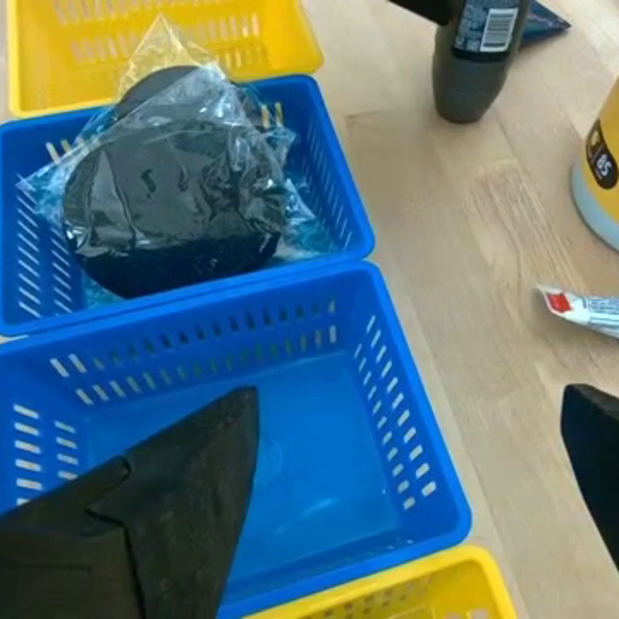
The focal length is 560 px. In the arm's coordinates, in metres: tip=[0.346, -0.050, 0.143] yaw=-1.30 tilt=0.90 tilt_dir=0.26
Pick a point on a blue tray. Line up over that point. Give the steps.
Blue tray: pixel (358, 508)
Spot straight below the gripper: (374, 534)
Gap right in the picture: about -0.007 m
Gap up in the picture: about 0.010 m
Picture right, in the arm's axes = (cos(yaw), sin(yaw)) = (cos(-1.30), sin(-1.30)) = (0.267, -0.964)
Picture up, in the arm's axes = (-sin(yaw), cos(yaw)) = (0.964, 0.267)
Move = gap right * picture right + gap up * picture up = -0.007 * (0.267, -0.964) + 0.010 * (0.964, 0.267) = (0.008, 0.009) m
New position = tip + move = (0.346, -0.050) + (0.008, 0.009) = (0.354, -0.041) m
Distance to move = sqrt(0.008^2 + 0.009^2) = 0.012 m
Lined up before the move (within 0.02 m)? 0.012 < 0.02, so yes
